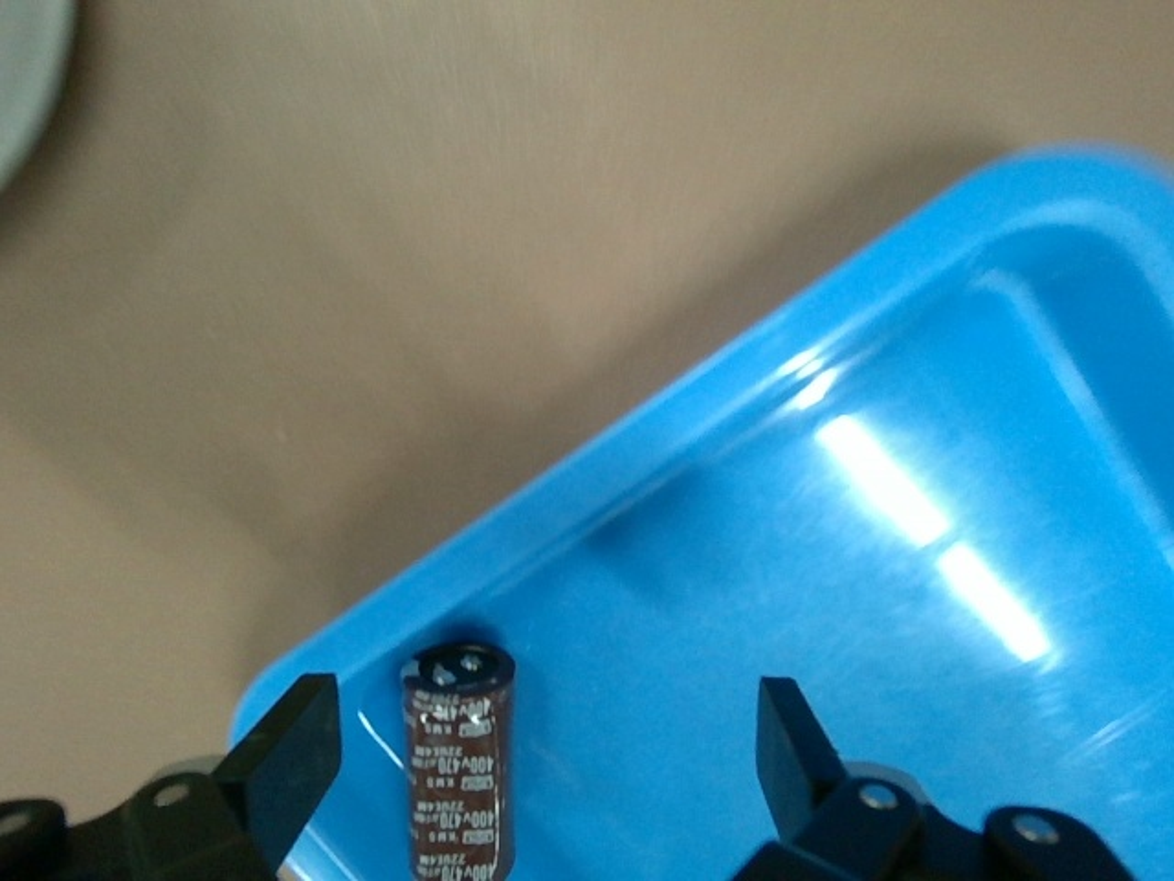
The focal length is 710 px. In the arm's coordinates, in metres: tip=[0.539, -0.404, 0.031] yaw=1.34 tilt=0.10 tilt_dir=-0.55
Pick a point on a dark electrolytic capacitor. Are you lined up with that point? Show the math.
Dark electrolytic capacitor: pixel (459, 687)
Going straight down, the gripper lands at: (559, 648)
Gap right in the picture ≈ -0.024 m
Gap up in the picture ≈ 0.000 m
Picture right, in the arm's axes = (cos(yaw), sin(yaw)) = (cos(1.34), sin(1.34)) = (0.229, 0.973)
Picture up, in the arm's axes = (-sin(yaw), cos(yaw)) = (-0.973, 0.229)
Move = gap right × picture right + gap up × picture up = -0.024 × (0.229, 0.973) + 0.000 × (-0.973, 0.229) = (-0.005, -0.023) m
New position = tip + move = (0.539, -0.404) + (-0.005, -0.023) = (0.534, -0.427) m
Length of the move = √((-0.005)² + (-0.023)²) = 0.024 m
Lined up (within 0.02 m)? 0.024 ≥ 0.02, so no
